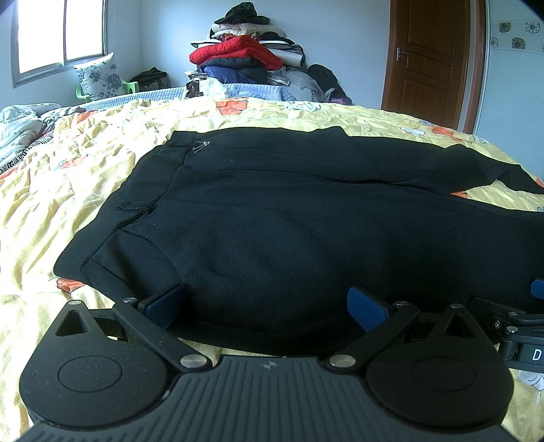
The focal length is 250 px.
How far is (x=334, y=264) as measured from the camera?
0.557 feet

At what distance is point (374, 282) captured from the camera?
15.7 cm

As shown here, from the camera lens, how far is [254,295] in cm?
15.0

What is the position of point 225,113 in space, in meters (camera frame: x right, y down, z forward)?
(-0.101, -0.259, 0.523)

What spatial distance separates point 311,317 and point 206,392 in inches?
4.03

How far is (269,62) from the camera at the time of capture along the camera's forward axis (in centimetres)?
167.4

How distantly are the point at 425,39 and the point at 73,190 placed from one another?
286.8cm

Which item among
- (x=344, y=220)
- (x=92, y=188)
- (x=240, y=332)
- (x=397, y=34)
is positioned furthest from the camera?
(x=397, y=34)

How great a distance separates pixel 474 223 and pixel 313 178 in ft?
0.625

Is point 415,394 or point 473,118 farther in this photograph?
point 473,118

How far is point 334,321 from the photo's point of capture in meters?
0.138

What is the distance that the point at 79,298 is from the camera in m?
0.141

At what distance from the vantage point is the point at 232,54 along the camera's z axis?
4.954 feet

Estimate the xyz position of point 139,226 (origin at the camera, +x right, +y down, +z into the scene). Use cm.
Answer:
(-10.9, -0.2, 19.3)

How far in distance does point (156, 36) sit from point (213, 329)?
3.209 metres

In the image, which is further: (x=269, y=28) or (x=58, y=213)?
(x=269, y=28)

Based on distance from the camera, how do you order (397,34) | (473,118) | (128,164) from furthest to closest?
1. (397,34)
2. (473,118)
3. (128,164)

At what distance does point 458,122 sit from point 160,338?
3.008m

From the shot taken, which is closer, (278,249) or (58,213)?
(278,249)

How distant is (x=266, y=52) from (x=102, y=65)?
4.760ft

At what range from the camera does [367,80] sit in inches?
81.18

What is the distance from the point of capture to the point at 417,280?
157mm

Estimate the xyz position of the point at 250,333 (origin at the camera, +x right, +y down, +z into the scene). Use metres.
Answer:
(-0.011, 0.059, 0.134)
